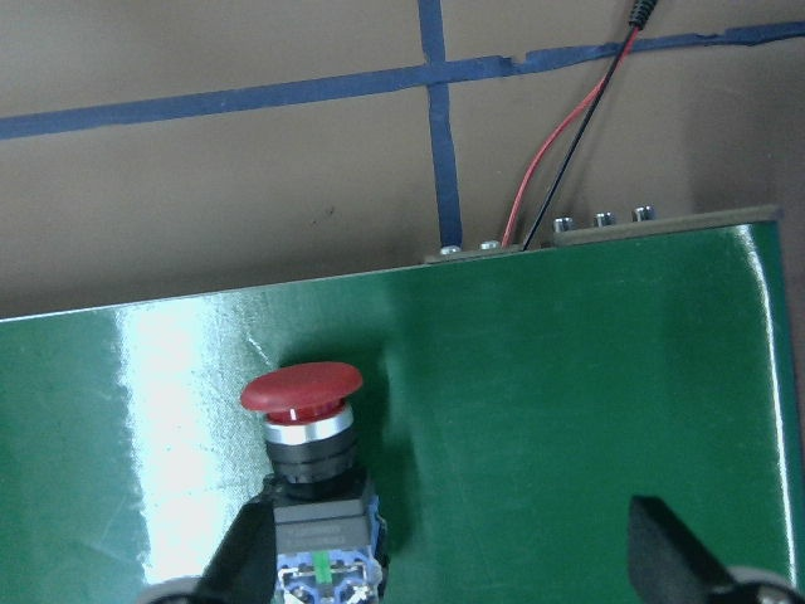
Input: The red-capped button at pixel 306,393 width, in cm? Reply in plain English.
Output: The real-world width of the red-capped button at pixel 306,393 is close to 2.1 centimetres.
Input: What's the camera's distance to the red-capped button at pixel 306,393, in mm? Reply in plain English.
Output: The z-distance from the camera to the red-capped button at pixel 306,393 is 188 millimetres.
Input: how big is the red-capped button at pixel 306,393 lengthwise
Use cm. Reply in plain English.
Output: Tip to tip, the red-capped button at pixel 306,393 measures about 3.9 centimetres.
